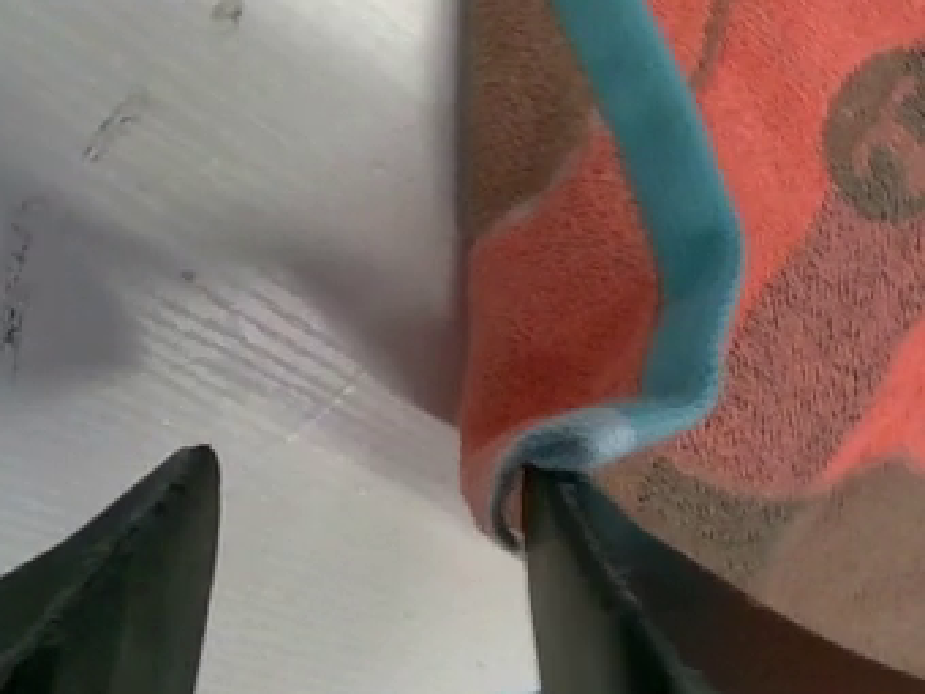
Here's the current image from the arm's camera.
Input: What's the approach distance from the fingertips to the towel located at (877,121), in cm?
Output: 8.2 cm in the pointing direction.
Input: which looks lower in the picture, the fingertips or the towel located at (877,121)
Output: In the picture, the fingertips appear lower than the towel located at (877,121).
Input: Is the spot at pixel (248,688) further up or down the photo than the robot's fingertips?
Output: The spot at pixel (248,688) is further down in the photo.
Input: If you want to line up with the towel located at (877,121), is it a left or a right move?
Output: For the towel located at (877,121), it's right.
